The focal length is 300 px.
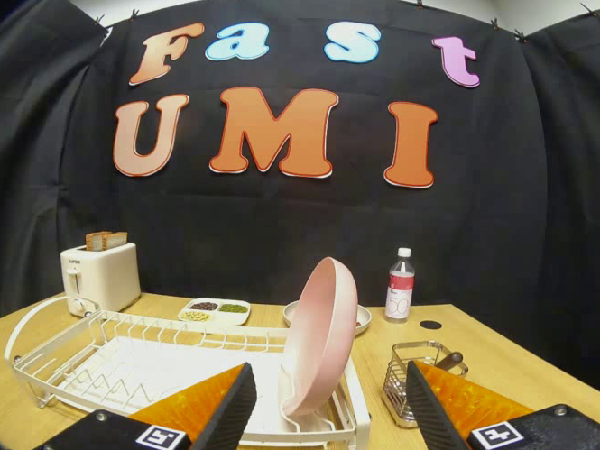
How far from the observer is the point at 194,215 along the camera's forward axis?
813mm

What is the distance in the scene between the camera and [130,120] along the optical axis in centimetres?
80.5

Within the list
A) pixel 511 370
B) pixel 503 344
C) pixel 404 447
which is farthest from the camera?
pixel 503 344

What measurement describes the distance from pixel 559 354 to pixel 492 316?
0.329 meters

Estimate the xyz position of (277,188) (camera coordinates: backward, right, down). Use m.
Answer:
(-0.804, -0.063, -0.114)

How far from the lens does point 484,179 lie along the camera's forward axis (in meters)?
0.778

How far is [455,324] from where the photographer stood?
606mm

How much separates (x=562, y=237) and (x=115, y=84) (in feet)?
5.434

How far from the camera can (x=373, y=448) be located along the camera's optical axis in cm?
21.7

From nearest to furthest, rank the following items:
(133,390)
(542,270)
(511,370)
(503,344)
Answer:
(133,390) → (511,370) → (503,344) → (542,270)

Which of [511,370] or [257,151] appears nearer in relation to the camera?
[511,370]

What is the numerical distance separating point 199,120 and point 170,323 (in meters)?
0.668

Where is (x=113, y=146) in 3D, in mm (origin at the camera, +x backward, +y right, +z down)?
(-809, -624, -308)

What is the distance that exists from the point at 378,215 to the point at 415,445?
66.5 cm

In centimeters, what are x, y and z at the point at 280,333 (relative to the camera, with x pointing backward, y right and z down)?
(-41.6, -3.3, 18.5)

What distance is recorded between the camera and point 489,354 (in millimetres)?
413

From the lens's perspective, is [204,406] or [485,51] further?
[485,51]

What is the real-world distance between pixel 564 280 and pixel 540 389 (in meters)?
0.636

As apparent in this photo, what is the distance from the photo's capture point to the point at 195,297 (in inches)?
32.19

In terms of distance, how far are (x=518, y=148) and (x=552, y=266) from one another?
46.5 centimetres

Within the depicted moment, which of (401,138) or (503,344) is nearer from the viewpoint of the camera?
(503,344)

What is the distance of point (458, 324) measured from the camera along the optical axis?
1.967 feet

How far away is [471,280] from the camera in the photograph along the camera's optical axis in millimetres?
782
